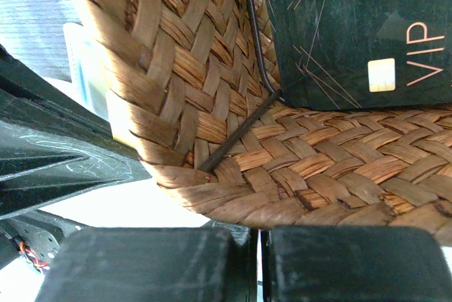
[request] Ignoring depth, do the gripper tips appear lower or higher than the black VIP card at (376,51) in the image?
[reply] Lower
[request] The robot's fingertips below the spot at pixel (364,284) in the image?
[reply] No
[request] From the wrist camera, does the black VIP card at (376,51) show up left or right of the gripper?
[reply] Right
